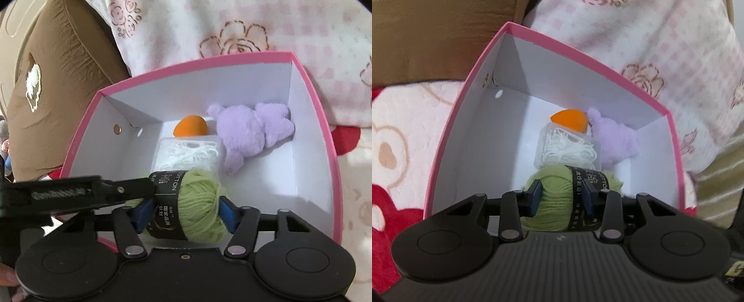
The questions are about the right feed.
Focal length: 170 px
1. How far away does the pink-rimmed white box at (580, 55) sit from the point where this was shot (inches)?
7.1 in.
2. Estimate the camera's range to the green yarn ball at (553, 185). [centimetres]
14.5 cm.
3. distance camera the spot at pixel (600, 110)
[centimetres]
27.2 cm.
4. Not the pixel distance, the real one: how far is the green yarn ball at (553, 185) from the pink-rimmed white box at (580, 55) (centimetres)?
14.6 cm.
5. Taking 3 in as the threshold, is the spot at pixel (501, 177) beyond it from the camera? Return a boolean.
True
